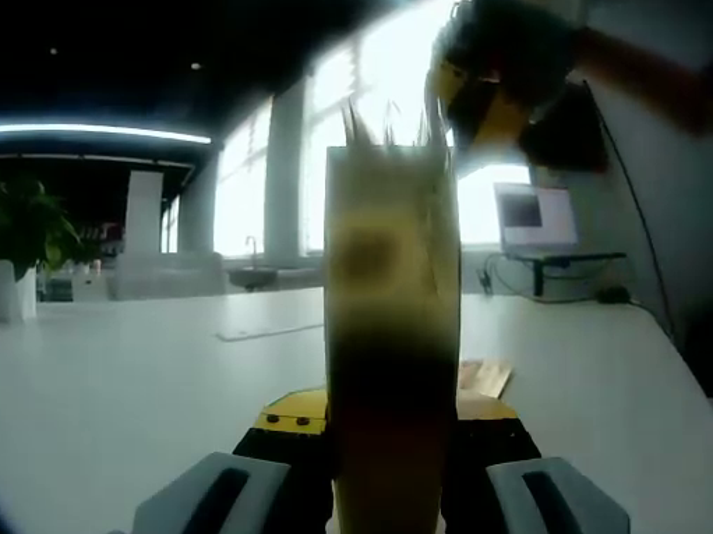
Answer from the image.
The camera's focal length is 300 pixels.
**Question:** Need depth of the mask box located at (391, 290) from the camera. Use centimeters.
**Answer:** 7.6 cm

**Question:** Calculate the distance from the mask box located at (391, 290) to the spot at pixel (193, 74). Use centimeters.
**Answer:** 362.4 cm

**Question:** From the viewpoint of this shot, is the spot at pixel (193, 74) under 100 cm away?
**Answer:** no

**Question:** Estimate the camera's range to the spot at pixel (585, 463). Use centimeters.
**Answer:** 10.3 cm

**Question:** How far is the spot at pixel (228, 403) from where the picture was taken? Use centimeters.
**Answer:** 21.9 cm

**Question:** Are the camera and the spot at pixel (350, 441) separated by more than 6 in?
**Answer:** no

